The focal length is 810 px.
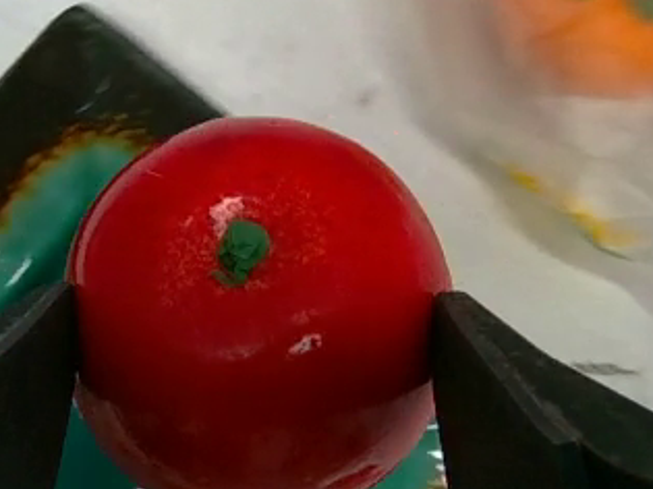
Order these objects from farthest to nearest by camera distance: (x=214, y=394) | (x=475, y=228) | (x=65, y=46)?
1. (x=475, y=228)
2. (x=65, y=46)
3. (x=214, y=394)

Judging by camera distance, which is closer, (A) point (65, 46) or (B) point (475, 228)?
(A) point (65, 46)

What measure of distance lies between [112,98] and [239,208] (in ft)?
0.38

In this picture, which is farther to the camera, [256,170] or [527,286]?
[527,286]

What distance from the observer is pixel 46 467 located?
127mm

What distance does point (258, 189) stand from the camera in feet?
0.45

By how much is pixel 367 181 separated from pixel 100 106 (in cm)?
11.5

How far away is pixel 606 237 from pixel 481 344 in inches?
6.40

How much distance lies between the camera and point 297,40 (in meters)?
0.27

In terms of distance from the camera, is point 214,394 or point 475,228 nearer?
point 214,394

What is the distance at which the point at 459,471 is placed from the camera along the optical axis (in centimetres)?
12.5

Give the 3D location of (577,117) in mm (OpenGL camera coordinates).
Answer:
(74, 38, -241)

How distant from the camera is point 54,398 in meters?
0.13

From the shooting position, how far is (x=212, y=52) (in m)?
0.26

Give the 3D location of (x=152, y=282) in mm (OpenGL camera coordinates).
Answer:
(-29, -6, -132)

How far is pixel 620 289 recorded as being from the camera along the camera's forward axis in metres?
0.30

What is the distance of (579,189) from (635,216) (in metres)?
0.02

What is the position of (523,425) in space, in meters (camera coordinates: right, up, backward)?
(0.022, -0.020, -0.092)

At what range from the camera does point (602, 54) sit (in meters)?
0.23

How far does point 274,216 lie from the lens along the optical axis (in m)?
0.13

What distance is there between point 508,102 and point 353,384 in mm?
145

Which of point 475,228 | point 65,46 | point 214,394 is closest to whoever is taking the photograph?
point 214,394
